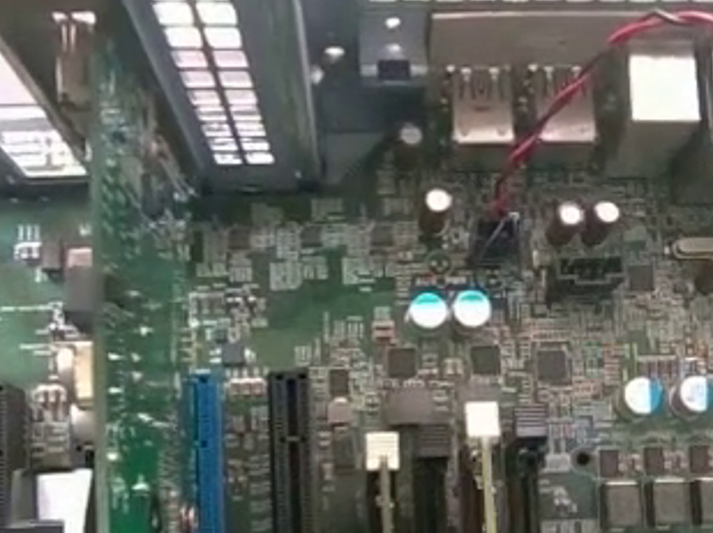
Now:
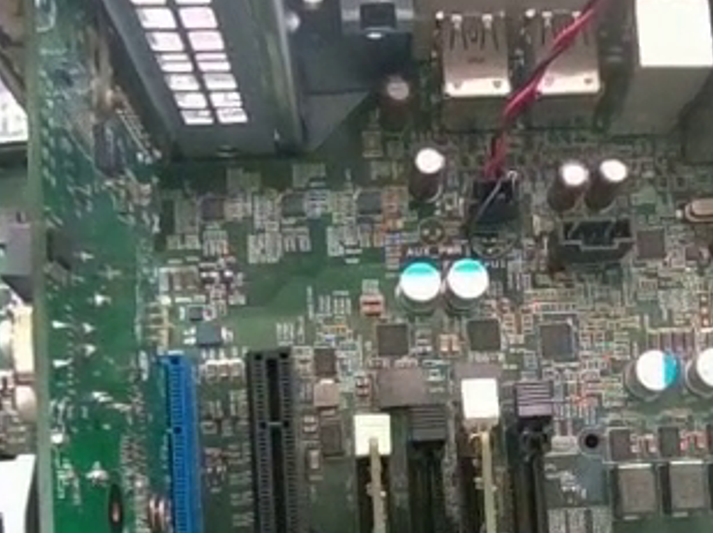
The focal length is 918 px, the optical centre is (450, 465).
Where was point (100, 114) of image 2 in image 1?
[146, 164]
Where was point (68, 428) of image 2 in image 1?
[120, 446]
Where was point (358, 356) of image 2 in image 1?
[370, 377]
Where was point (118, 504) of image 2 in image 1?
[157, 512]
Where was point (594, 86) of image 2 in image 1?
[590, 135]
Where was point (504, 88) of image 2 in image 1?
[508, 136]
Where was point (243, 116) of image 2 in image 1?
[269, 158]
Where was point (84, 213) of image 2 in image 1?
[133, 255]
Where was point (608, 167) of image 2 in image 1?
[602, 208]
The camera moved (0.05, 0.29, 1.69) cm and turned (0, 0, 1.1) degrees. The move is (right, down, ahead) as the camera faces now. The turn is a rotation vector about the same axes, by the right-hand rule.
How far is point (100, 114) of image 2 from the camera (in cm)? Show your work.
Match in image 1: (146, 164)
Lens distortion: small
Corrected for the turn = (146, 164) rotated by (0, 0, -1.1) degrees = (140, 170)
Parallax in y = 170 - 114 = 56 px
Pixels from centre = 170 - 465 = -295 px
Depth = (focal length * move down - pixels from centre * move ahead) / parallax = (918 * 0.29 - (-295) * 1.69) / 56 = (266.22 - (-498.55)) / 56 = 764.77 / 56 = 13.7 cm
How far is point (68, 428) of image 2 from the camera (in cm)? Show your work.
Match in image 1: (120, 446)
Lens distortion: small
Corrected for the turn = (120, 446) rotated by (0, 0, -1.1) degrees = (120, 452)
Parallax in x = 120 - 68 = 52 px
Pixels from centre = 120 - 450 = -330 px
Depth = (focal length * move right - pixels from centre * move ahead) / parallax = (918 * 0.05 - (-330) * 1.69) / 52 = (45.9 - (-557.7)) / 52 = 603.6 / 52 = 11.6 cm
